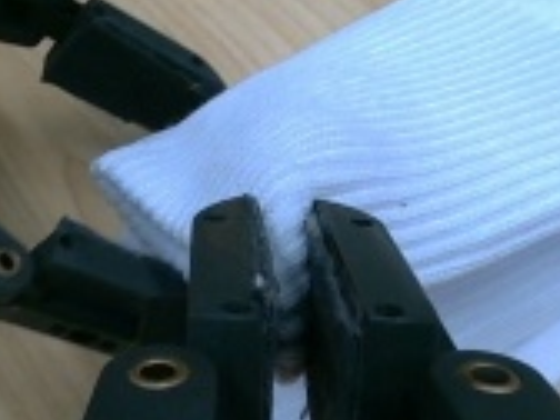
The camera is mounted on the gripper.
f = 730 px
Straight-line distance, the surface at 495,321 to the surface at 201,8: 13.2 cm.
The camera depth at the surface at 361,315 is 7.8 cm.
From the lens, the surface at 478,78 is about 16.0 cm away.
Depth-wise, of the surface at 175,195 and the surface at 201,8, the nearer is the surface at 175,195.
Between the surface at 495,321 and the surface at 295,308, the object deeper in the scene is the surface at 495,321.
The surface at 295,308 and the surface at 41,151 are 11.4 cm apart.
